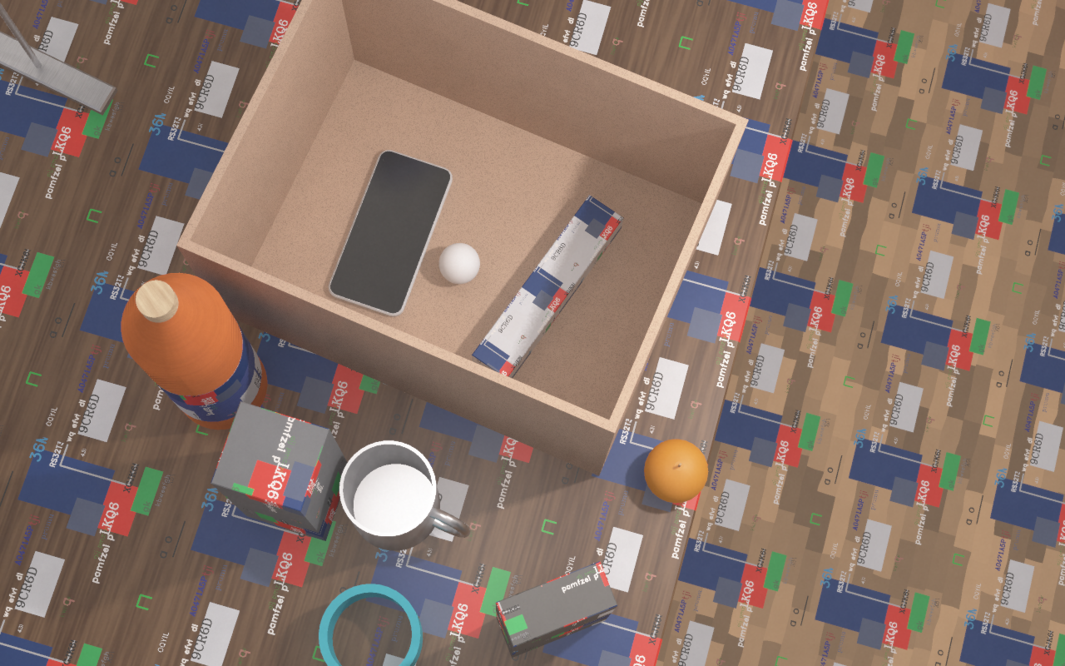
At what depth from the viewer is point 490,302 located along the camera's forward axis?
1591mm

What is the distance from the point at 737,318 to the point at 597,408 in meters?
0.165

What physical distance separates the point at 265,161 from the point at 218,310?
0.212m

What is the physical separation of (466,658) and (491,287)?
35.6cm

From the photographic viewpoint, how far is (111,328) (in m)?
1.580

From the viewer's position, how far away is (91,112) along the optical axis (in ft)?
5.362

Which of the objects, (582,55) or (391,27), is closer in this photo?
(582,55)

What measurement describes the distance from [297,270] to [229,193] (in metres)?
0.182

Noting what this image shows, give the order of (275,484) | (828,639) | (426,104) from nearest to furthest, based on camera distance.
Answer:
(275,484) < (426,104) < (828,639)

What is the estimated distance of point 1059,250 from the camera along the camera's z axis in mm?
2379

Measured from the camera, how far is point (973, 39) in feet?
8.066

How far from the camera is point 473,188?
1.619 metres

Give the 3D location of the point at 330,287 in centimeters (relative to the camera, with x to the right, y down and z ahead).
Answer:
(-19.6, -4.4, 158.3)

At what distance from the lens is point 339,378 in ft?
5.159

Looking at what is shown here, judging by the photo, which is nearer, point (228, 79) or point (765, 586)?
point (228, 79)

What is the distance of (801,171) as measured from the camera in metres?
2.401

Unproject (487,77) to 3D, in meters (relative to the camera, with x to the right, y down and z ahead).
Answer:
(-0.042, -0.242, 1.545)

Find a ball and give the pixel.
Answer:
(459, 263)
